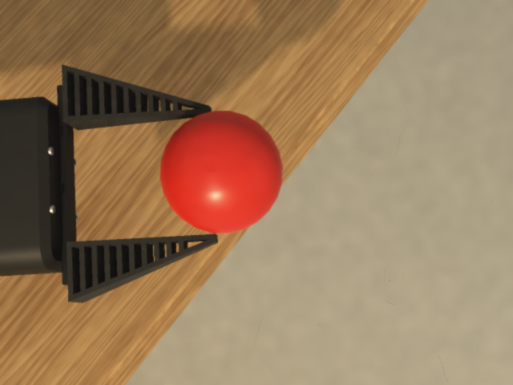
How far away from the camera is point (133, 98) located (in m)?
0.641

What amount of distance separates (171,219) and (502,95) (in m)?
1.034

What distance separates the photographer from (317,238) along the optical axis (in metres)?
1.590

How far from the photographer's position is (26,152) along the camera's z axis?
61.3 centimetres

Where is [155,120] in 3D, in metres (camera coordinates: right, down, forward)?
(-0.061, -0.043, 0.639)

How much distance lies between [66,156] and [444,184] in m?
1.060

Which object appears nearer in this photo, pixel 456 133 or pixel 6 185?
pixel 6 185

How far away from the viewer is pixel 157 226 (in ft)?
2.516

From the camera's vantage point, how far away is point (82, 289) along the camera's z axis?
24.18 inches

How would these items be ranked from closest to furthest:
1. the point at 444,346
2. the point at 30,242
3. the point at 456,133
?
the point at 30,242
the point at 444,346
the point at 456,133

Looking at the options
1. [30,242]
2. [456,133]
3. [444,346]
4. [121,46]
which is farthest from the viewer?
[456,133]

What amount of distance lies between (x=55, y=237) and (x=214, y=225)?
94 mm

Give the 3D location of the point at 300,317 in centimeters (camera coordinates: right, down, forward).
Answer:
(6.3, 17.9, 153.3)

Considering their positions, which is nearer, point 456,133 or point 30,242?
point 30,242

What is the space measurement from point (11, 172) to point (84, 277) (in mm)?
74

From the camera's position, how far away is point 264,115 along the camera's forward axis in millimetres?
805

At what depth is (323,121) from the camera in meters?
0.812

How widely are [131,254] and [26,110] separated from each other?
103mm

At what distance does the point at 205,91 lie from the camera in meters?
0.819

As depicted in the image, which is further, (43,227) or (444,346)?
(444,346)

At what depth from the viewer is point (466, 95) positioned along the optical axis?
5.540 feet

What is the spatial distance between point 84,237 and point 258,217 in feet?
0.664

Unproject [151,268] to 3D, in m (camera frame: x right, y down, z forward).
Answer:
(-0.060, 0.044, 0.617)
